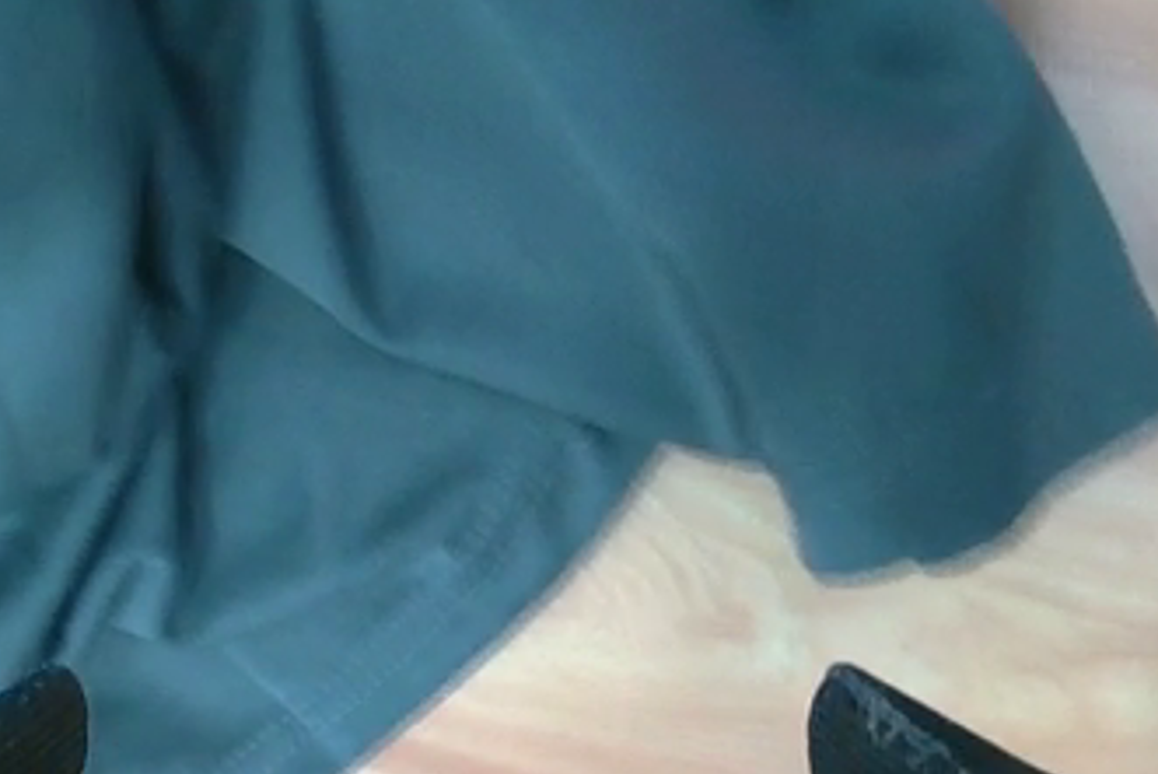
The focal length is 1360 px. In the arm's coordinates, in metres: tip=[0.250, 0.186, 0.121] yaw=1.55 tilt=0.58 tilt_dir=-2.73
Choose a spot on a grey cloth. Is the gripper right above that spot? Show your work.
Grey cloth: at (145, 187)
Going straight down, the gripper lands at: (605, 453)
Error right in the image ≈ -0.074 m
Error up in the image ≈ 0.045 m
Image right, in the arm's axes = (cos(yaw), sin(yaw)) = (cos(1.55), sin(1.55)) = (0.021, 1.000)
Image up, in the arm's axes = (-sin(yaw), cos(yaw)) = (-1.000, 0.021)
Move = error right × image right + error up × image up = -0.074 × (0.021, 1.000) + 0.045 × (-1.000, 0.021) = (-0.047, -0.073) m
New position = tip + move = (0.250, 0.186) + (-0.047, -0.073) = (0.203, 0.113) m
Distance to move = √((-0.047)² + (-0.073)²) = 0.087 m
Lined up (within 0.02 m)? 0.087 ≥ 0.02, so no
